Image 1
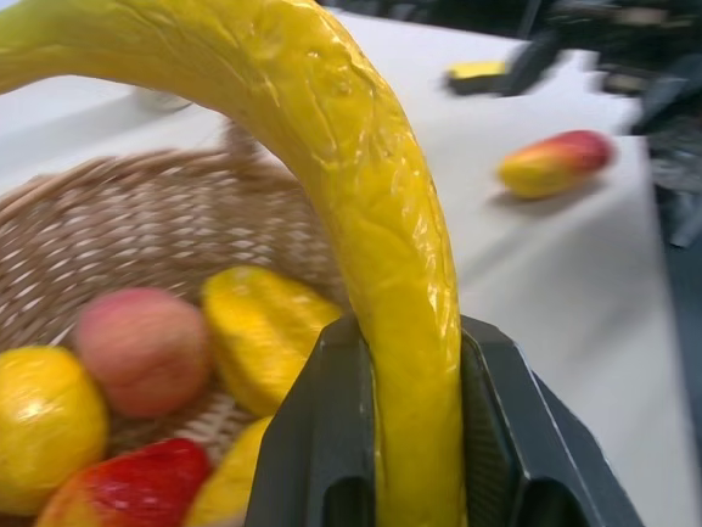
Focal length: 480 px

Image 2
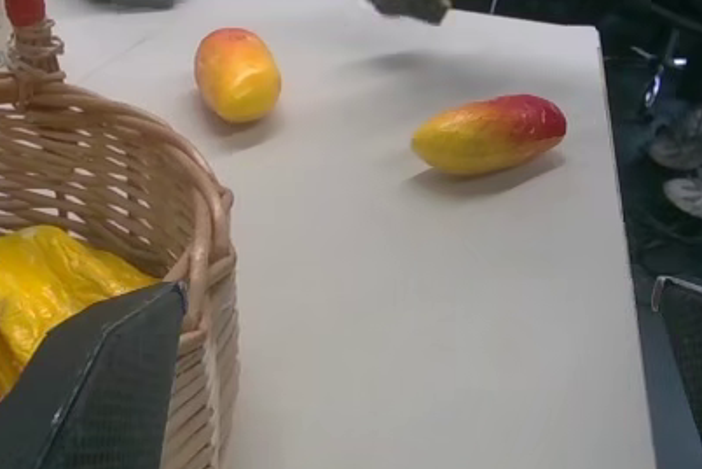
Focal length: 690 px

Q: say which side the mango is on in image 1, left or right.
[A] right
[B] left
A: [B]
